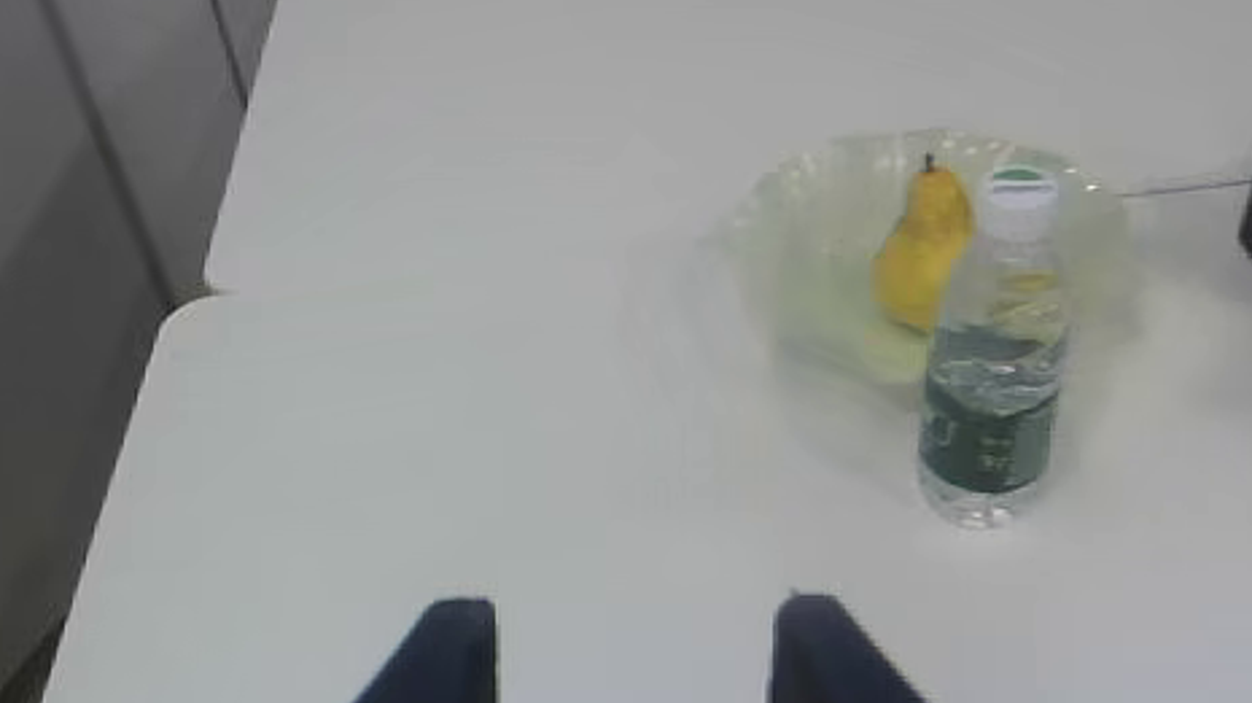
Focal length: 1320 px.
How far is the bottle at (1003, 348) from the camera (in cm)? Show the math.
Physical size ≈ 5.4 cm
Opposite edges: (935, 337), (1062, 358)
Size in pixels = sqrt((1062 - 935)^2 + (358 - 337)^2) = 129 px
Distance = focal length * physical size / size in pixels = 1320 * 5.4 / 129 = 55.3 cm
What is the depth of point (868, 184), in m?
0.801
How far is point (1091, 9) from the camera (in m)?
0.997
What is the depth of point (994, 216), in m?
0.536
